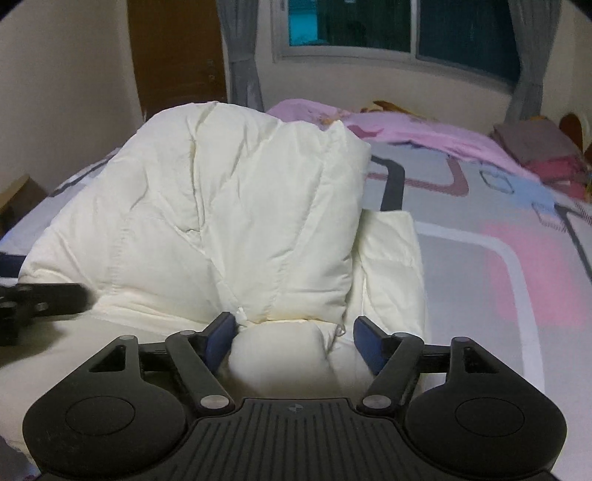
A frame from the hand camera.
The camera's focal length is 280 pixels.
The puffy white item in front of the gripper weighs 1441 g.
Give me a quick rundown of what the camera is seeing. A black gripper is at the bottom of the view, up against a bulky, quilted cream-white item on a bed. The bed has a grey patterned cover with some pink and dark red fabric further back. Behind it are a brown door and a window with grey curtains.
From where this photo was taken, how far away is the bedsheet near (499, 259)? (in centimeters) 23.0
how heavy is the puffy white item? 1441 g
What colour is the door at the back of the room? The door is brown.
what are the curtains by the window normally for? They're used to block light and give privacy.
